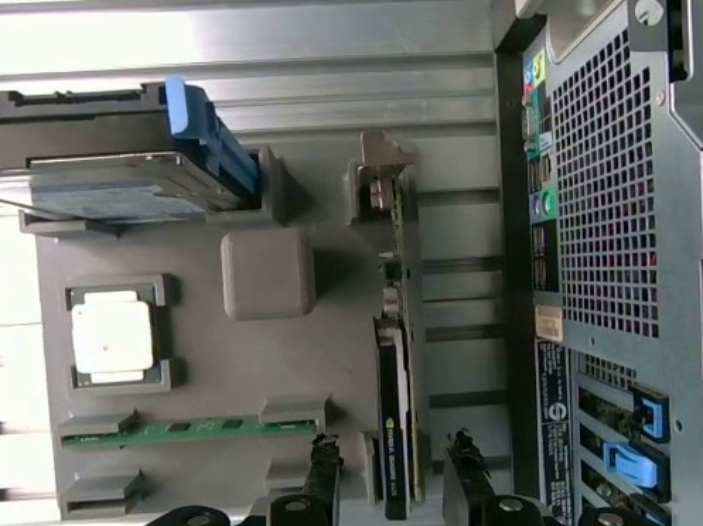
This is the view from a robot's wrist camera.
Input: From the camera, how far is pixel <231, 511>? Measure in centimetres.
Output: 31.7
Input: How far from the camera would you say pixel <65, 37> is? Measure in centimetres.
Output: 33.0
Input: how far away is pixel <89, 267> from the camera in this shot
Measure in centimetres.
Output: 31.8
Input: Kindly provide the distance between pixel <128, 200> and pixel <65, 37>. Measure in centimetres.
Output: 15.5
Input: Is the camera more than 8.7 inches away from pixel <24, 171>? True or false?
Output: False
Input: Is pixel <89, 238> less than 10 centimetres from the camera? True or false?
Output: False
